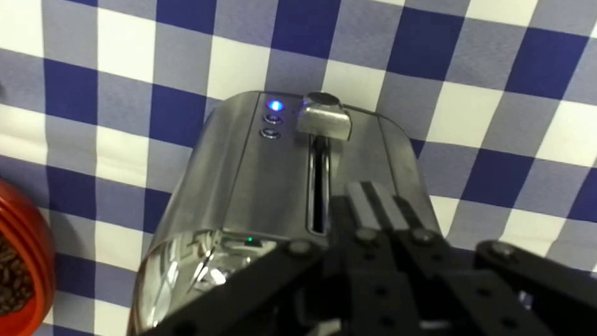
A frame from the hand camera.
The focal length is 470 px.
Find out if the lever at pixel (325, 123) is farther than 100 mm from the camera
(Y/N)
Y.
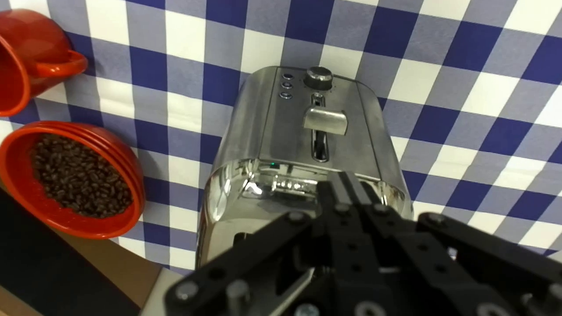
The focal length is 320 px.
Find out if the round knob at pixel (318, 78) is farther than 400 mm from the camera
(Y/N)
N.
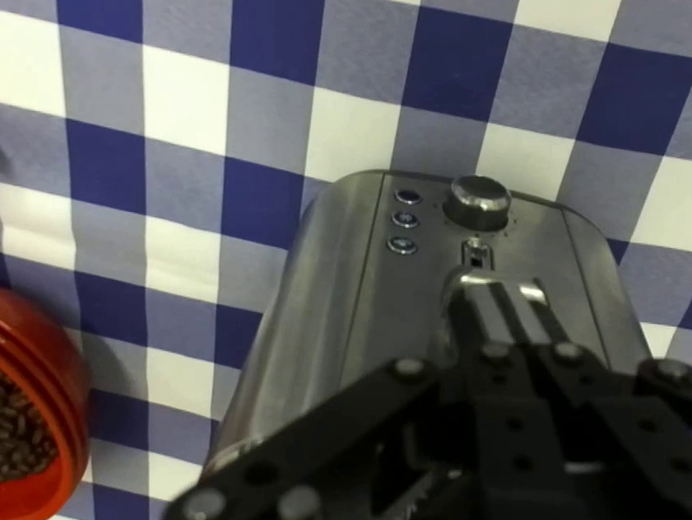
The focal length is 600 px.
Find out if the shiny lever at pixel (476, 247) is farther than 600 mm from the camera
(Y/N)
N.
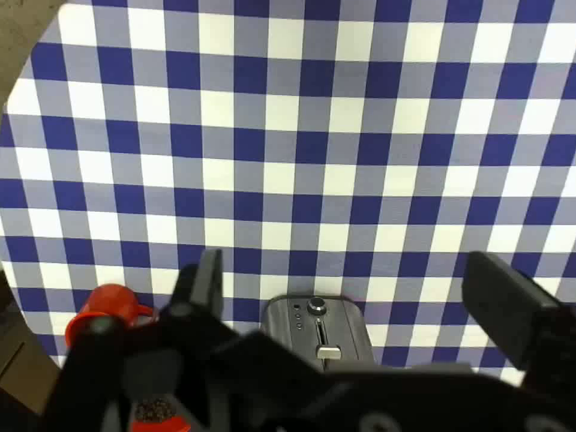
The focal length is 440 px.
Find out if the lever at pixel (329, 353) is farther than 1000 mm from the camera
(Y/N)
N.
